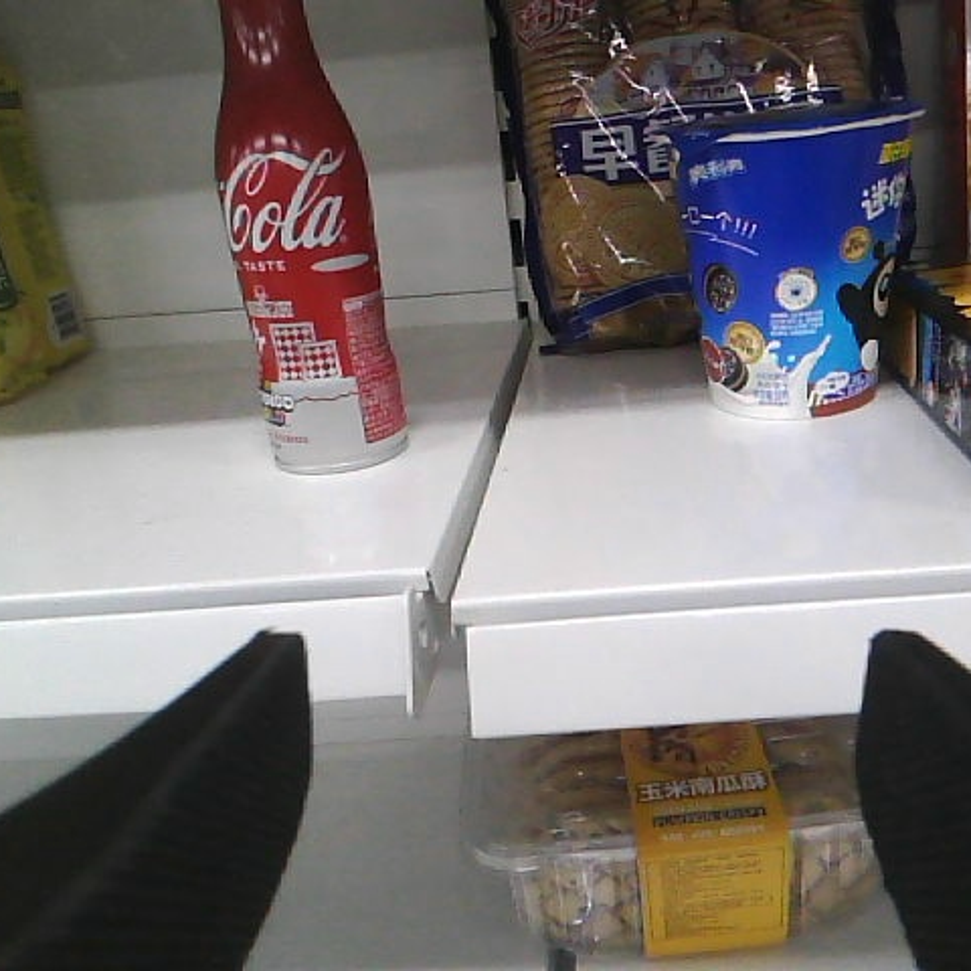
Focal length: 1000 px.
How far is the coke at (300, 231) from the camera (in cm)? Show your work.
Physical size ~ 4.9 cm
Edge pixels: (229, 244), (370, 220)
Size in pixels = sqrt((370 - 229)**2 + (244 - 220)**2) = 143 px
Distance = focal length * physical size / size in pixels = 1000 * 4.9 / 143 = 34.3 cm
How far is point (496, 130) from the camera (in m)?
0.57
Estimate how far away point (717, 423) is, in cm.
38.7
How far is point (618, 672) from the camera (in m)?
0.26
